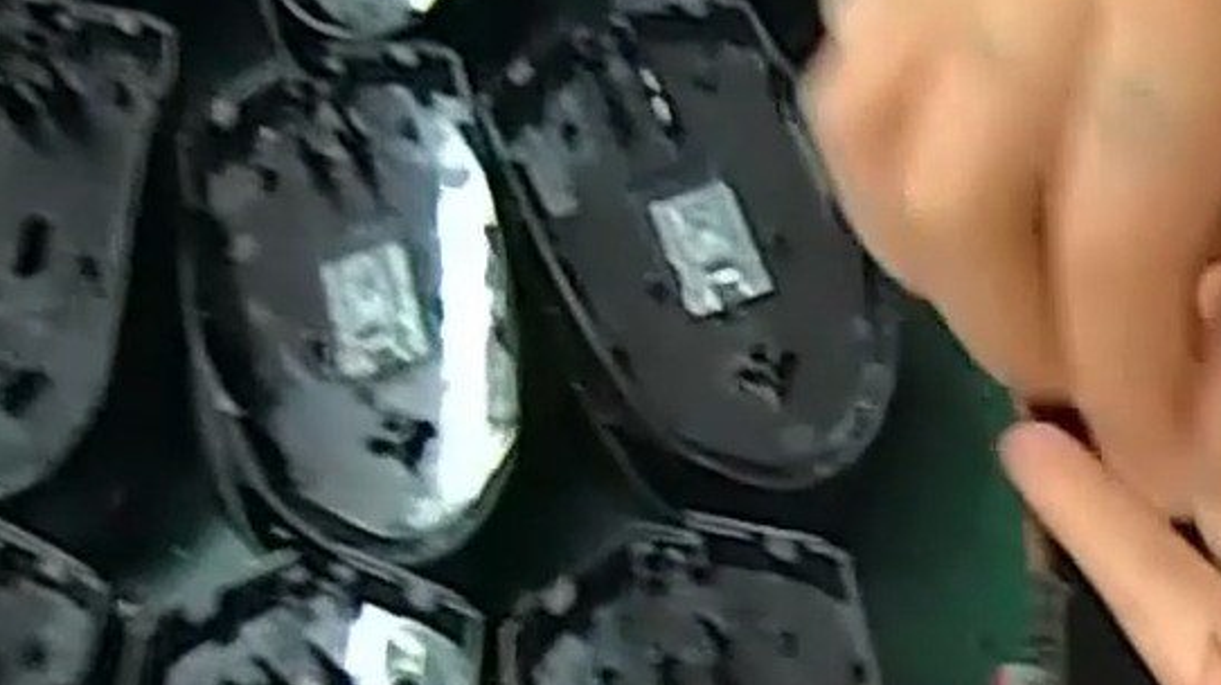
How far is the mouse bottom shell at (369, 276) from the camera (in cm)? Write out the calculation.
Edge pixels: (333, 64), (412, 569)
Actual span ≈ 9.9 cm
Span in pixels = √((412 - 333)² + (569 - 64)²) = 511 px
Focal length ≈ 1640 px
Distance = focal length × actual span / span in pixels = 1640 × 9.9 / 511 = 31.8 cm
